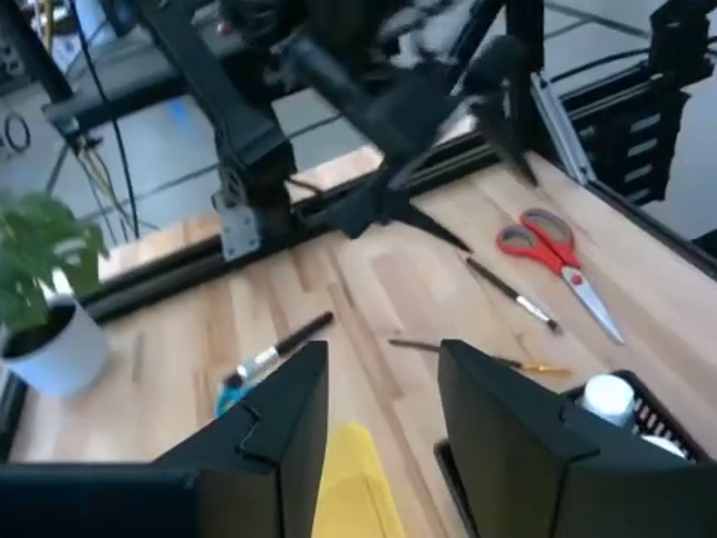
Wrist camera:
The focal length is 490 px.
Camera-to-point <698, 159> range? Around 187.5cm
Tell me whether point <132, 144> is closer to the camera than point <472, 59>. (yes/no) No
depth of point <223, 384> Around 50.5cm
Estimate the camera's range to point <350, 319>. Around 53.1cm
What's the depth to point <175, 423>? Around 48.6cm
Work out how far point <408, 106> is from the camera's viewpoint. Around 31.5cm
